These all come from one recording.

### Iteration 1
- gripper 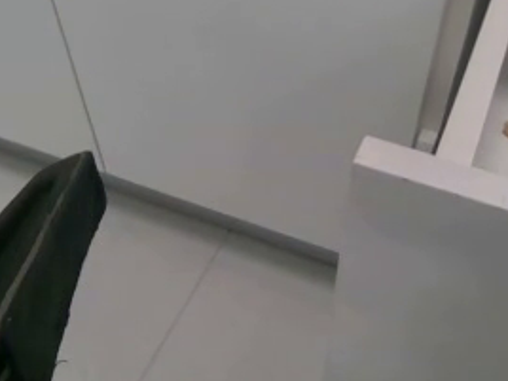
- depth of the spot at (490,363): 0.30 meters.
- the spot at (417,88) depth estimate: 0.50 meters.
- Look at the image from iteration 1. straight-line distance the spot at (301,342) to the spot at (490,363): 0.44 meters.

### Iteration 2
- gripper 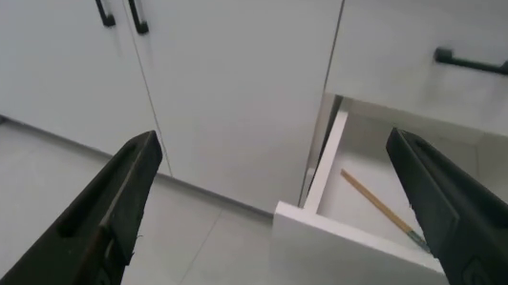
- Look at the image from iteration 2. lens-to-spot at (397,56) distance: 0.43 meters.

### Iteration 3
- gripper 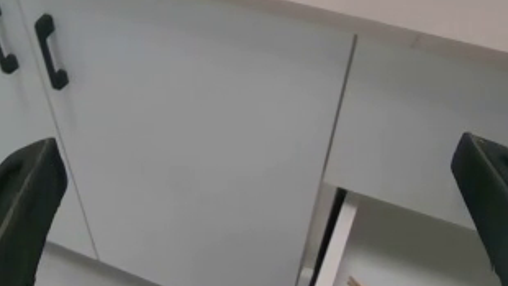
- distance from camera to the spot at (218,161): 0.66 meters.
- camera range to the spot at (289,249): 0.74 meters.
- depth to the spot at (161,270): 0.91 meters.

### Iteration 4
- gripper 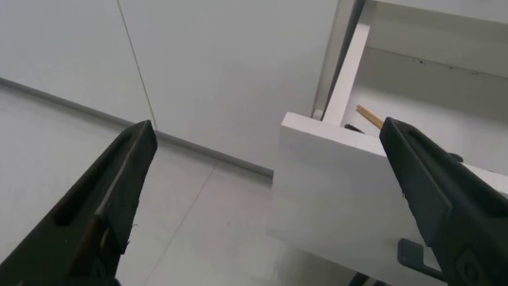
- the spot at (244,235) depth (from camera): 0.70 meters.
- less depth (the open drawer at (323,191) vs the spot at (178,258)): The open drawer at (323,191).
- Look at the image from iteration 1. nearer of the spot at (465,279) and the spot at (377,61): The spot at (465,279).
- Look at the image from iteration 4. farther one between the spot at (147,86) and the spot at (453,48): The spot at (147,86).
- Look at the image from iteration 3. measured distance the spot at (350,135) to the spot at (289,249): 0.24 meters.
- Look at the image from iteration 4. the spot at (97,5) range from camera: 0.55 meters.
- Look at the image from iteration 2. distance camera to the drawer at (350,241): 0.35 meters.
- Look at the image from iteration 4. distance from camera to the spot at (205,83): 0.59 meters.
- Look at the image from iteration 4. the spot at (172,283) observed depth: 0.62 meters.
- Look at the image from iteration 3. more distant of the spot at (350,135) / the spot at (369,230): The spot at (369,230).
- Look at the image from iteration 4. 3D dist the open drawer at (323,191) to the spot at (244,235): 0.45 meters.
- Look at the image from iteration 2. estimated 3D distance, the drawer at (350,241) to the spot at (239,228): 0.57 meters.
